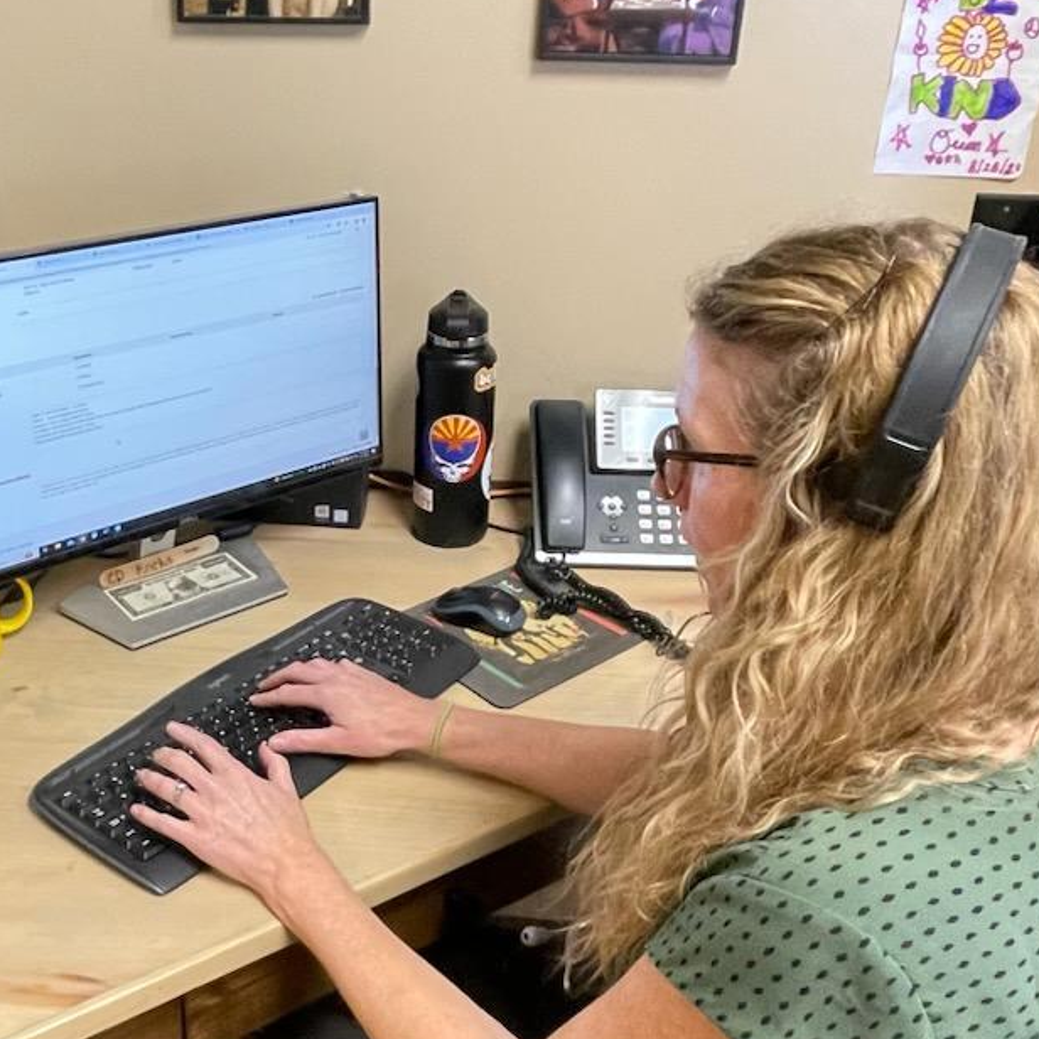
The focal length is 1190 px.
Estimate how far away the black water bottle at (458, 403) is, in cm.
148.8
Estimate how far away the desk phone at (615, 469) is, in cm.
155.0
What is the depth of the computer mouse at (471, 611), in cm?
135.7
